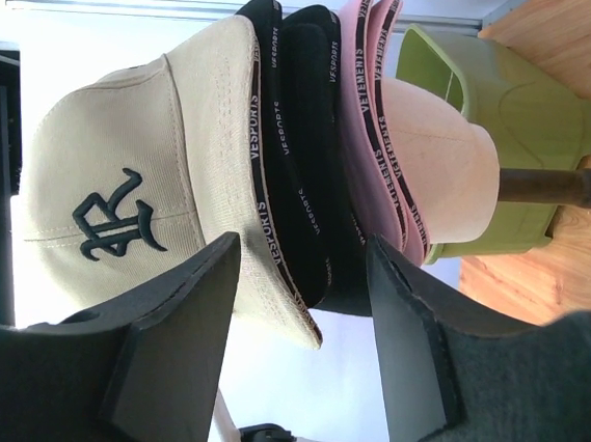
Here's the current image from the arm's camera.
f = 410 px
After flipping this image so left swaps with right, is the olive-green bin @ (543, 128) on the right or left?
left
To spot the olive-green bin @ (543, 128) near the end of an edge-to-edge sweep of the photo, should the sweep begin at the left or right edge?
left
